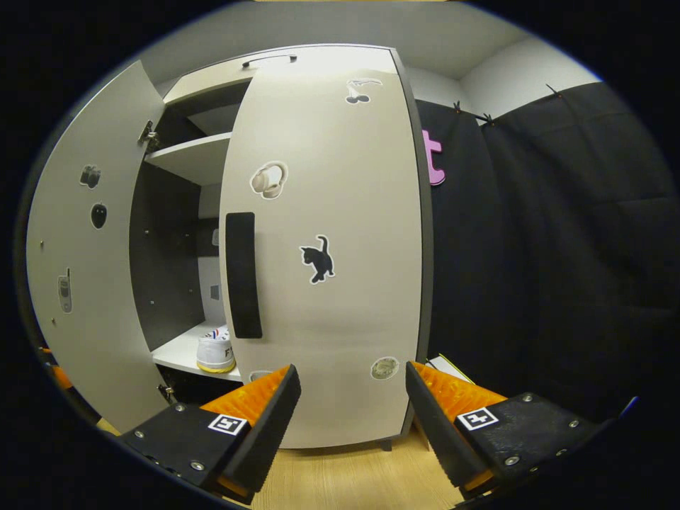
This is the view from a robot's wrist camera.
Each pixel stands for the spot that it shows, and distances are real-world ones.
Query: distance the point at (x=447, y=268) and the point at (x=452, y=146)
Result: 589 mm
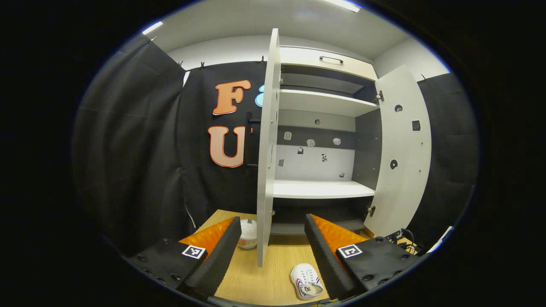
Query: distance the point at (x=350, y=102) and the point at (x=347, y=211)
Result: 664 mm
